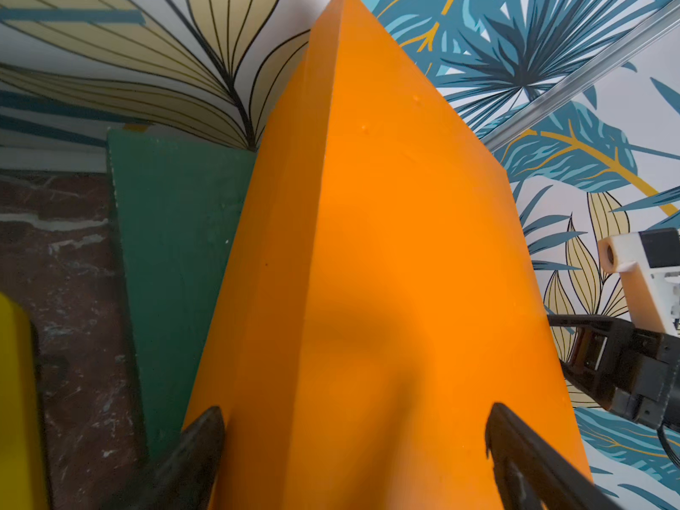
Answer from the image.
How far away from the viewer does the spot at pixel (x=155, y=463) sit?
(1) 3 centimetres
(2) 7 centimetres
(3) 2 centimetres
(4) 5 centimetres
2
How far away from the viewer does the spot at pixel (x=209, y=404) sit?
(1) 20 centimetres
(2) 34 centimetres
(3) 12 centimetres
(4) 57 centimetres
3
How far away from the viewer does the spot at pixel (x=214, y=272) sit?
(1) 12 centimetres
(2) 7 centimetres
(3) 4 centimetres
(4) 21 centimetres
4
